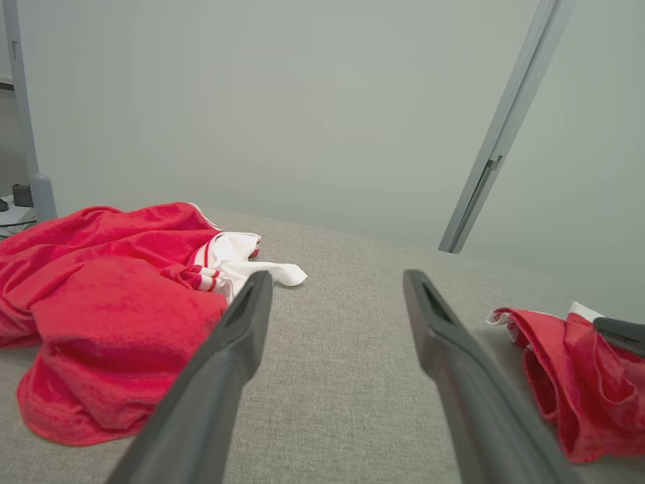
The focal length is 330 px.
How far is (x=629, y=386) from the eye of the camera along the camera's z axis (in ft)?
0.641

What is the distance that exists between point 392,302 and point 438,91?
524mm

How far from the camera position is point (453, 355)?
7.0 cm

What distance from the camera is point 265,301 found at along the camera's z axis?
0.095m

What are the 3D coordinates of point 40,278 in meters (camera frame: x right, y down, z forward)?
(-0.176, 0.023, 0.210)

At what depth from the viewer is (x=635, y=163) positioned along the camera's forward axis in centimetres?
72.0

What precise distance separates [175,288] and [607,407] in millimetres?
295

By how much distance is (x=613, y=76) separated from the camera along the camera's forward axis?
64.6cm

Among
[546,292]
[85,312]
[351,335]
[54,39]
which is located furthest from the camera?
[54,39]

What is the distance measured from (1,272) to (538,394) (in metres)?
0.393

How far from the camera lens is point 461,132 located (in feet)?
2.303

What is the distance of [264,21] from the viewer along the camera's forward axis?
620mm

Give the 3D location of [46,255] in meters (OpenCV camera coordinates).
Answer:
(-0.205, 0.010, 0.251)

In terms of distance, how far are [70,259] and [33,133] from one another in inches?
26.77

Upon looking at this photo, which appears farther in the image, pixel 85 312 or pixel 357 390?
pixel 357 390

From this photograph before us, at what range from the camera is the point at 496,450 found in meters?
0.051

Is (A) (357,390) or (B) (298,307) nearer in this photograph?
(A) (357,390)

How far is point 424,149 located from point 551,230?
0.413 m

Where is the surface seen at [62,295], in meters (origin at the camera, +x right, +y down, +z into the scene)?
(-0.154, 0.032, 0.199)

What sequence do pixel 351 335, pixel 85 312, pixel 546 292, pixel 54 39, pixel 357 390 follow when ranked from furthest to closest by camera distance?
1. pixel 54 39
2. pixel 546 292
3. pixel 351 335
4. pixel 357 390
5. pixel 85 312

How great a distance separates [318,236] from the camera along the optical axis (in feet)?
1.538

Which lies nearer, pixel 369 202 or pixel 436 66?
pixel 436 66

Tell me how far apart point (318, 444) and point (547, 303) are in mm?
372
